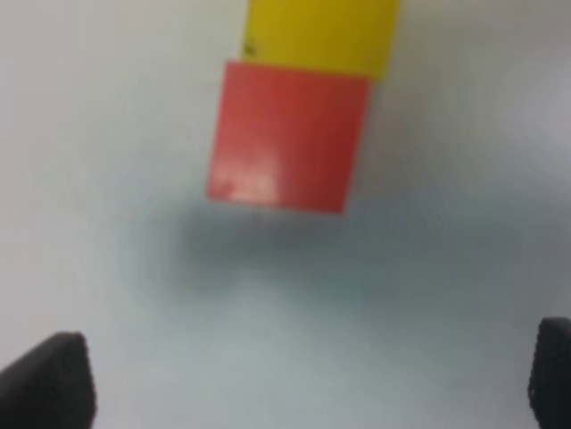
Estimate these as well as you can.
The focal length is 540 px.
the yellow block near (x=337, y=36) side relative to gripper (left/right): Right.
tool-frame up/down offset to the red block near (x=290, y=125): Up 39 millimetres.
the red block near (x=290, y=125) along-axis offset from fingertips: 46 millimetres.
TCP to the yellow block near (x=337, y=36) along tool axis: 49 millimetres.
